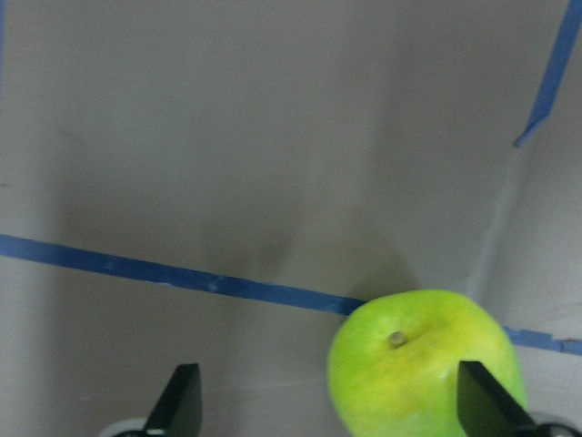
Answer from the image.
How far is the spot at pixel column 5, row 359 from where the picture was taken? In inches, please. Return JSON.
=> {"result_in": 9.0}
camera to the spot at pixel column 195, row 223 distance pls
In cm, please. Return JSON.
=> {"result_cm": 21.8}
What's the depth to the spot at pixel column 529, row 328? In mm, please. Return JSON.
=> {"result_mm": 245}
